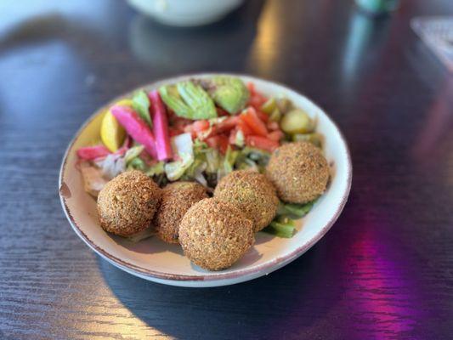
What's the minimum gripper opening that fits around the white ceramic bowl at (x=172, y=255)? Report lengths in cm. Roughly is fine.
19
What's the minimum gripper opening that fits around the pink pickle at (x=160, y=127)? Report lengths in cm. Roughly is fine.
1
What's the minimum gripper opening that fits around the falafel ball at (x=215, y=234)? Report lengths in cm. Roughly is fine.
4
